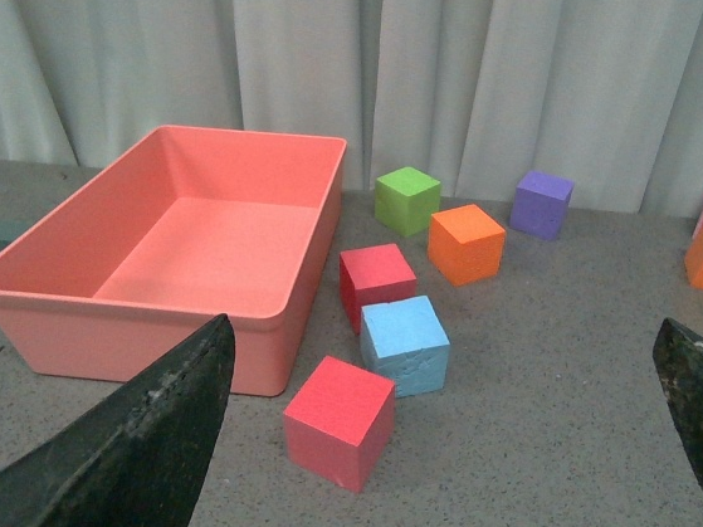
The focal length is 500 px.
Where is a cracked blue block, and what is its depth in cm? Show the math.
Location: (404, 346)
Endpoints: (396, 301), (414, 394)
Size in the image = √((414 - 396)² + (394 - 301)²) = 95 px
Real size ≈ 8.0 cm
Distance from the camera = focal length × real size / size in the image = 500 × 8.0 / 95 = 42.1 cm
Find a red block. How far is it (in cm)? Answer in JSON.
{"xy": [337, 421], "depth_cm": 33.6}
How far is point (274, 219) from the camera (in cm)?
64.5
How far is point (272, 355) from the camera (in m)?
0.39
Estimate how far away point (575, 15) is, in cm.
58.8
